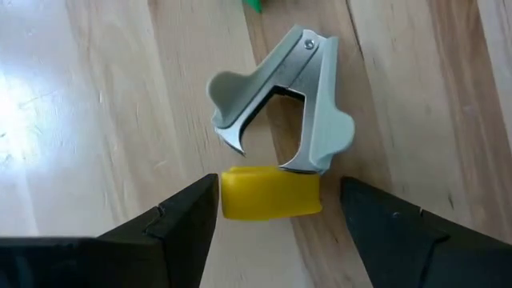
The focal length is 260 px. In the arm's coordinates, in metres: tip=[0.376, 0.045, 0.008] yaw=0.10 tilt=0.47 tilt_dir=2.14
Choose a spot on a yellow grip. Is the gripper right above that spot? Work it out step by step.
Yellow grip: pixel (267, 193)
Where the gripper would land: (281, 191)
Gap right in the picture ≈ -0.002 m
Gap up in the picture ≈ 0.002 m
Picture right, in the arm's axes = (cos(yaw), sin(yaw)) = (cos(0.10), sin(0.10)) = (0.995, 0.100)
Picture up, in the arm's axes = (-sin(yaw), cos(yaw)) = (-0.100, 0.995)
Move = gap right · picture right + gap up · picture up = -0.002 · (0.995, 0.100) + 0.002 · (-0.100, 0.995) = (-0.002, 0.002) m
Target = tip + move = (0.376, 0.045) + (-0.002, 0.002) = (0.374, 0.047) m
Length of the move = √((-0.002)² + 0.002²) = 0.003 m
Lined up (within 0.02 m)? 0.003 < 0.02, so yes
